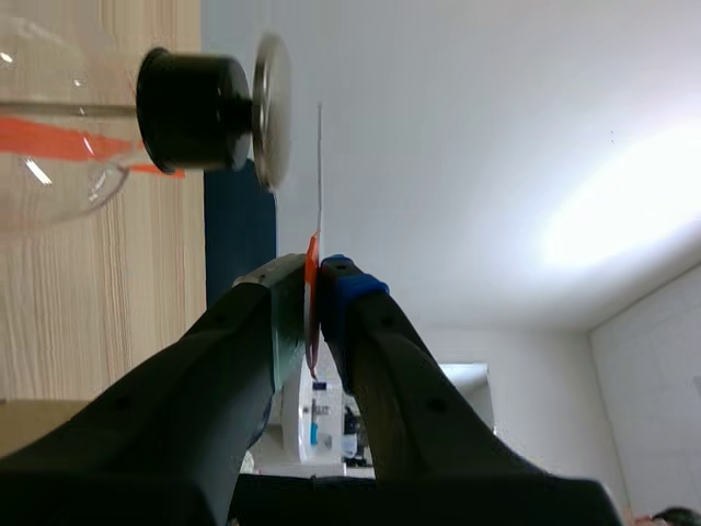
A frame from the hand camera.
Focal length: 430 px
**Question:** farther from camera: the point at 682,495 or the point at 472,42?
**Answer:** the point at 682,495

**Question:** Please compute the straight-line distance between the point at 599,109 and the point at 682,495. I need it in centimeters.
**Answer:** about 196 cm

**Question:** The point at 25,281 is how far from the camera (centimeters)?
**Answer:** about 24 cm

